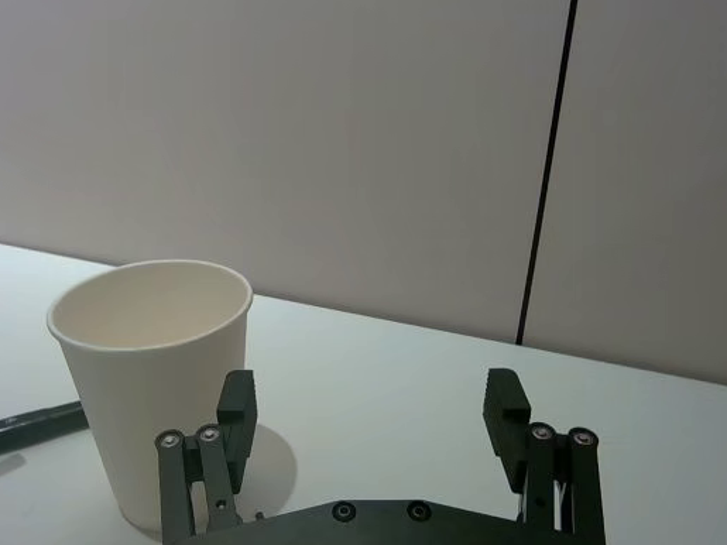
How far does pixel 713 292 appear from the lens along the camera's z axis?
39.2 centimetres

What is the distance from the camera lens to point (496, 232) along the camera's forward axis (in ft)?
1.393

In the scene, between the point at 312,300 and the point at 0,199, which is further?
the point at 0,199

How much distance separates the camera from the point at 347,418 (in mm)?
361

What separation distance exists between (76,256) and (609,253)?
20.26 inches

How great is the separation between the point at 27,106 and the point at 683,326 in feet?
1.977

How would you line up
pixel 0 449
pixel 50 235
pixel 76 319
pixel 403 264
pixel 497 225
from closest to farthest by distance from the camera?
pixel 76 319
pixel 0 449
pixel 497 225
pixel 403 264
pixel 50 235

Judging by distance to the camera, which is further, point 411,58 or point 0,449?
point 411,58

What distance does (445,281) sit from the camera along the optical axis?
1.493ft

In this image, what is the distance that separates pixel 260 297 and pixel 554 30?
1.066 feet

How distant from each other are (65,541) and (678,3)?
446 millimetres

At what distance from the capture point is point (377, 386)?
0.396 meters

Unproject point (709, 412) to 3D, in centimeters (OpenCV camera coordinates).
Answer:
(23.4, 9.5, 38.6)

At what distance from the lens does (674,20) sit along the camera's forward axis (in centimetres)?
33.6

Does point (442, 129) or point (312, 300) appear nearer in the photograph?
point (442, 129)

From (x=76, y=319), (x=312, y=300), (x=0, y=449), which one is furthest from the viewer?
(x=312, y=300)

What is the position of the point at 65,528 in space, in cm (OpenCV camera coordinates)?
(-14.9, 12.8, 26.9)

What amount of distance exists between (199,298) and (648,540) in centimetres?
26.2

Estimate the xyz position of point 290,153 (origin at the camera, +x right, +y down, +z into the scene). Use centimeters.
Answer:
(-6.1, -9.8, 45.2)

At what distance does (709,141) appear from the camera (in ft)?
1.167

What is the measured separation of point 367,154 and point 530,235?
0.449ft

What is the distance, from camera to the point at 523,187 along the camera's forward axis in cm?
40.5

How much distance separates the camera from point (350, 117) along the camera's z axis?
424 mm
